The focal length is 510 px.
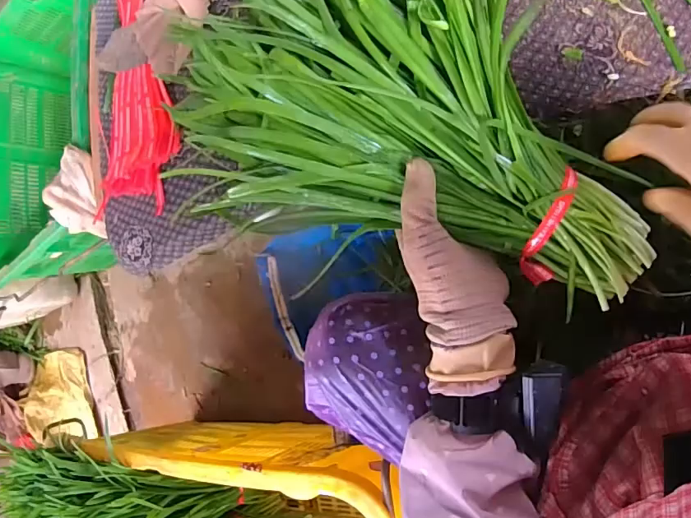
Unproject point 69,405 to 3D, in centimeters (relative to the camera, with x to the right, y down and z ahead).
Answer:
(-79.0, 38.6, 123.4)

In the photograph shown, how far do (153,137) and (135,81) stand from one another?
98 mm

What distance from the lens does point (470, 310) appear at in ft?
1.11

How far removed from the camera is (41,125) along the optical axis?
1.07 m

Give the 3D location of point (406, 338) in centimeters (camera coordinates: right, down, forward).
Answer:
(4.9, 6.3, 40.1)

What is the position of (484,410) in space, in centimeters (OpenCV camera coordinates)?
(9.8, 10.7, 33.8)

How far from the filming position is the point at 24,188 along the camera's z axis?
1.01 m

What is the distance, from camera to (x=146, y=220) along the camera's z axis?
0.56 meters

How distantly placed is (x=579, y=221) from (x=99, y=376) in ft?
4.01

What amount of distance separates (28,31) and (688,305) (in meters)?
1.42

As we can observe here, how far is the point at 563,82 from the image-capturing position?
370 millimetres

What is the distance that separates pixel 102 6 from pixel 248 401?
0.76 meters

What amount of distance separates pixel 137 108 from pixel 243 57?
25.2 cm

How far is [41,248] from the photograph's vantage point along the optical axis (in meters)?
0.72

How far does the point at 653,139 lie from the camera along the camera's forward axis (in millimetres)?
258

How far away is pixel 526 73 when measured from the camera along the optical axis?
0.38 meters

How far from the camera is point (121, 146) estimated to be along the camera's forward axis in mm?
565
